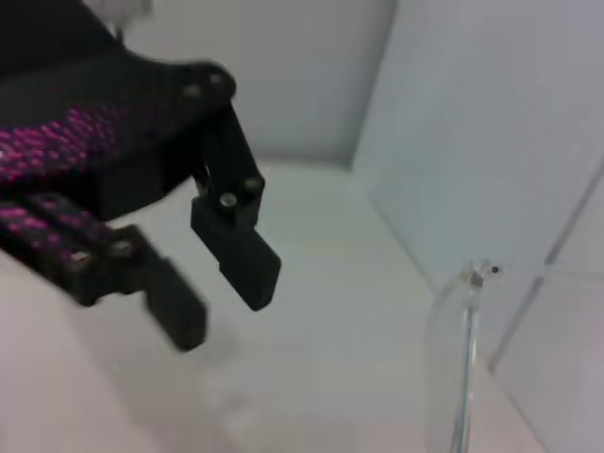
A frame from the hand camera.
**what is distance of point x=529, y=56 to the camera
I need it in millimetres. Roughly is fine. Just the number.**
518

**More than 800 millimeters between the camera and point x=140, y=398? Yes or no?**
no

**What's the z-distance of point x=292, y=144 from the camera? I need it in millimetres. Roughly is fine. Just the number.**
879

